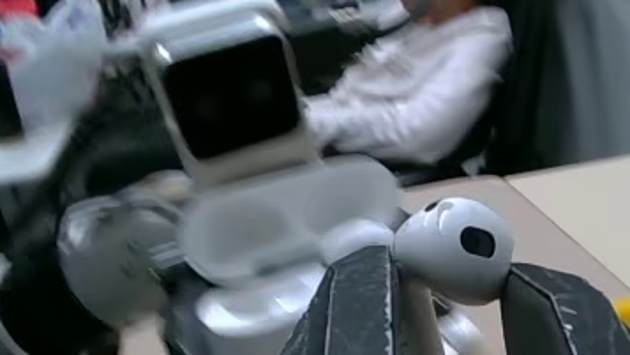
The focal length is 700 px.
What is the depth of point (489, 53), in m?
1.21
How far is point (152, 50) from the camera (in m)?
0.20
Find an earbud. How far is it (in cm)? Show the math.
Location: (454, 244)
Endpoints: (434, 291), (478, 204)
Size in the image = sqrt((478 - 434)^2 + (291 - 204)^2) = 97 px
Actual size: about 1.4 cm
Distance = focal length * actual size / size in the image = 700 * 1.4 / 97 = 10.1 cm
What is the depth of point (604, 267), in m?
0.57
